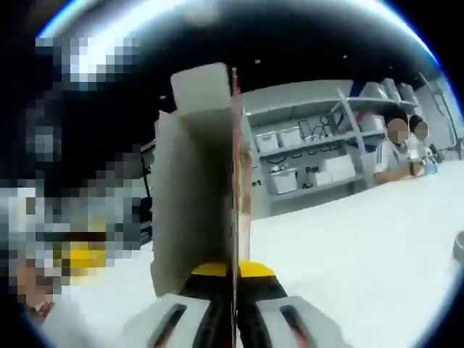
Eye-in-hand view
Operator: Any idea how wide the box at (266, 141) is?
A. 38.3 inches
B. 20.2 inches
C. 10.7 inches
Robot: C
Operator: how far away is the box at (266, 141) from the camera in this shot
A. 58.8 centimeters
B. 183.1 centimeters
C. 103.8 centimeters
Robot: B
